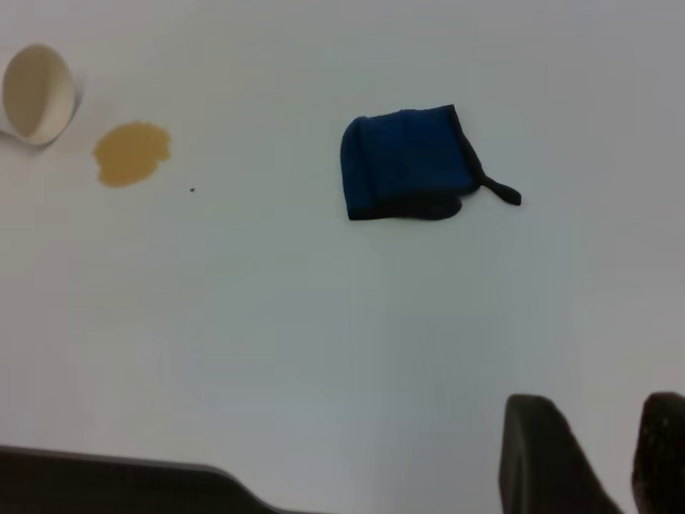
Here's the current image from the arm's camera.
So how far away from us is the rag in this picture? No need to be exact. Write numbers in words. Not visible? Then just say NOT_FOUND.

sixty centimetres

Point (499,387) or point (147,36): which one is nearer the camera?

point (499,387)

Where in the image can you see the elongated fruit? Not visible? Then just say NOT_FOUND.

NOT_FOUND

